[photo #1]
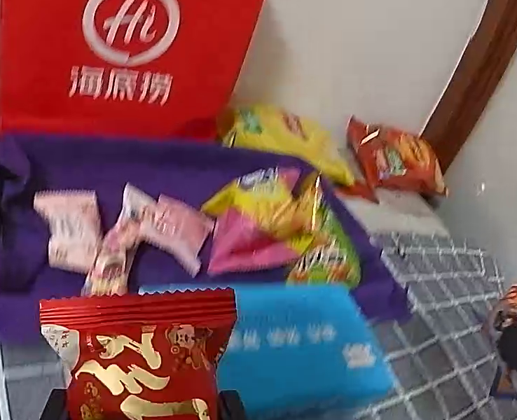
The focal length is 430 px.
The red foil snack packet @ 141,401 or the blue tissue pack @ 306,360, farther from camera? The blue tissue pack is further away.
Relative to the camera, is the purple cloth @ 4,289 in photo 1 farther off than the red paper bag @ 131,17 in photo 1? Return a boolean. false
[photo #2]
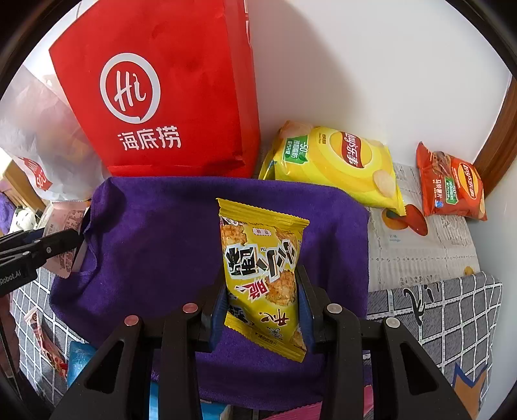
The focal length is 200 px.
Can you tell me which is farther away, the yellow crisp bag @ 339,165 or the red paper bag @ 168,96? The yellow crisp bag, I'd say.
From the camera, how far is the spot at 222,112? 149 millimeters.
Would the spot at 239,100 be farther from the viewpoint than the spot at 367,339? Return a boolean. true
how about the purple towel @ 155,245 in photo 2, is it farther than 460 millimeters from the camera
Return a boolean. false
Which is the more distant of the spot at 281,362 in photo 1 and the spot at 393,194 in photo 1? I think the spot at 393,194 in photo 1.
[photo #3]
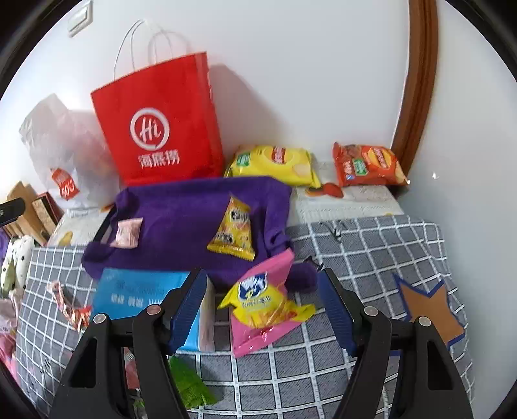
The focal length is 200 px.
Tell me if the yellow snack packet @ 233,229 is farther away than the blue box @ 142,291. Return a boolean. true
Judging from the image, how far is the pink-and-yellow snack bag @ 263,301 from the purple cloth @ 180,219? Around 231 millimeters.
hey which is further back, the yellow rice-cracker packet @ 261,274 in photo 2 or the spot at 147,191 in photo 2 The spot at 147,191 in photo 2 is further away.
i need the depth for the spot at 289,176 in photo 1 About 391 millimeters.
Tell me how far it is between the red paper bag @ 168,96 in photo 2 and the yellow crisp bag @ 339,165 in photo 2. 193 millimeters
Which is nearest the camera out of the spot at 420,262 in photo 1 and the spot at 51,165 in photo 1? Should be the spot at 51,165 in photo 1.
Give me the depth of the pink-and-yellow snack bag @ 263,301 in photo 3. Roughly 172 millimeters.
